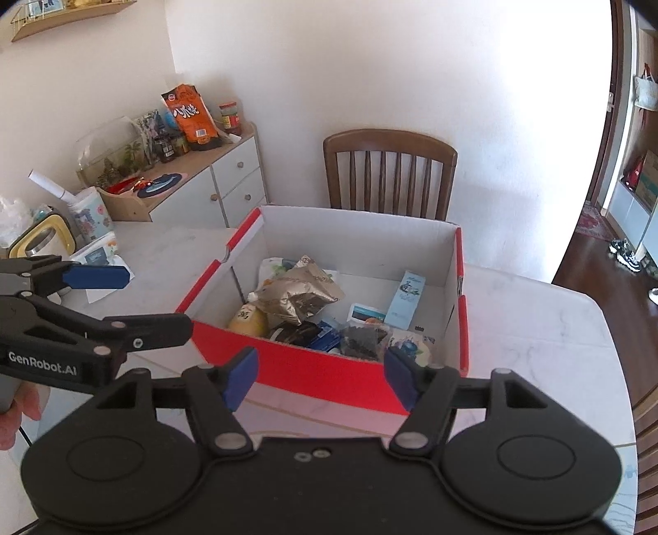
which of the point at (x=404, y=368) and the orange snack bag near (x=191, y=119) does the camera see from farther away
the orange snack bag near (x=191, y=119)
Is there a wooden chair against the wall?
Yes, a brown wooden chair stands by the wall behind the table.
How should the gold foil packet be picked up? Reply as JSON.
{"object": "gold foil packet", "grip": "pinch a crumpled fold gently", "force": "light", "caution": "avoid tearing the foil"}
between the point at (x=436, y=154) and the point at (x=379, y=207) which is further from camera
the point at (x=379, y=207)
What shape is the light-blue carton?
A slim rectangular box
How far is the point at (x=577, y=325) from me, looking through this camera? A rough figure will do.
around 35 centimeters
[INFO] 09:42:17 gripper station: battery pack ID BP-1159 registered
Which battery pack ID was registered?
BP-1159
